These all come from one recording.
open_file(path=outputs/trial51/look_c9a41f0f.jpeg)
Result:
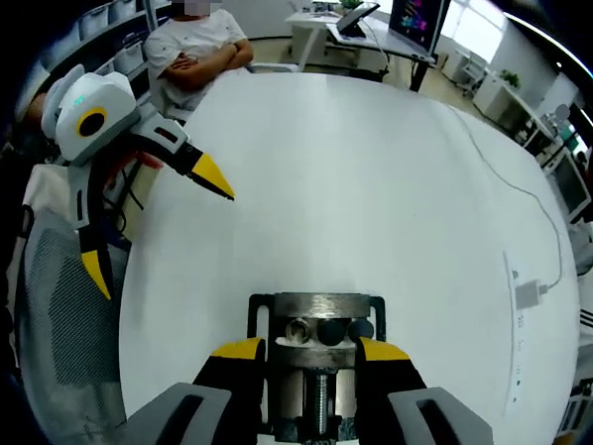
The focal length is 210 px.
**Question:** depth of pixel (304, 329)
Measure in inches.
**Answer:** 5.7 in

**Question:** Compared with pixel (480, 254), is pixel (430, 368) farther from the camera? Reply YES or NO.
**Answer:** NO

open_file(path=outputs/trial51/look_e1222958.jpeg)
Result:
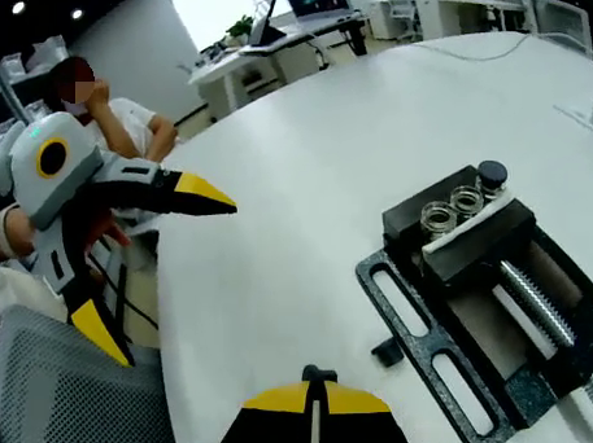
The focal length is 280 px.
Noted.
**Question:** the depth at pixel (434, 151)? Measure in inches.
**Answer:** 9.9 in

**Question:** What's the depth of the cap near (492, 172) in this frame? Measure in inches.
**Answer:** 5.0 in

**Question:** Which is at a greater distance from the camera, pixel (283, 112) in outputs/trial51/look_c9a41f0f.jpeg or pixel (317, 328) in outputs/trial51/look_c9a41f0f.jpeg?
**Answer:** Pixel (283, 112) in outputs/trial51/look_c9a41f0f.jpeg

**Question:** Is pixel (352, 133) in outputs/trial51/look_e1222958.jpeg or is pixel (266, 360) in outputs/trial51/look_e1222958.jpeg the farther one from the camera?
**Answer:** Pixel (352, 133) in outputs/trial51/look_e1222958.jpeg

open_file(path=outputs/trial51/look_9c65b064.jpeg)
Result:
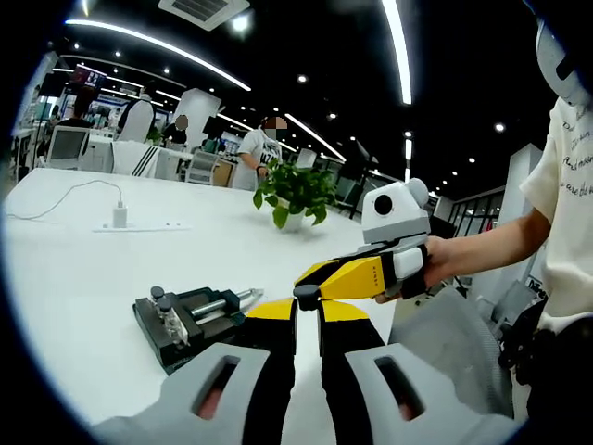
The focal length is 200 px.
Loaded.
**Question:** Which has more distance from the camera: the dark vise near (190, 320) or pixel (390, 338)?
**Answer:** Pixel (390, 338)

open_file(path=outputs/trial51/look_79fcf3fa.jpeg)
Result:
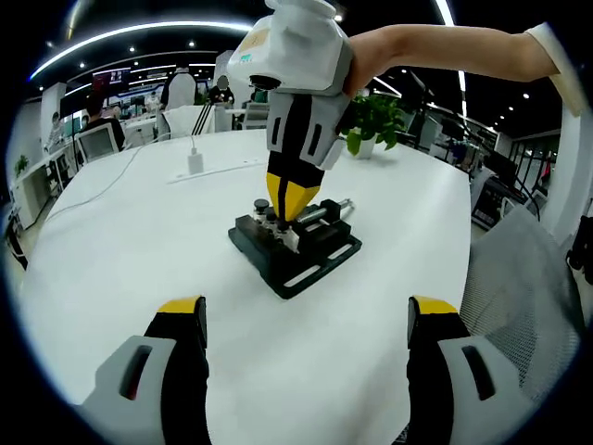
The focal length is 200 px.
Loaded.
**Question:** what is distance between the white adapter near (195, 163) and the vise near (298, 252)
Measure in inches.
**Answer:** 14.4 in

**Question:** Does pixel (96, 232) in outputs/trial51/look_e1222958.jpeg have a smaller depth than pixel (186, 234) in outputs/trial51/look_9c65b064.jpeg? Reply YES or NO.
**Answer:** YES

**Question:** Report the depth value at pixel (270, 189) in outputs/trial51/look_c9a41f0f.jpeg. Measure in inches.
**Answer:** 10.2 in

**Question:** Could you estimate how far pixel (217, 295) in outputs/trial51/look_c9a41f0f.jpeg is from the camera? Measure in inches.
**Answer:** 7.8 in

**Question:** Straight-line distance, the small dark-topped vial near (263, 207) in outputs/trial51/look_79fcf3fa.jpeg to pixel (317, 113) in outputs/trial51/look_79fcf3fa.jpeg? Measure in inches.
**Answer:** 5.0 in

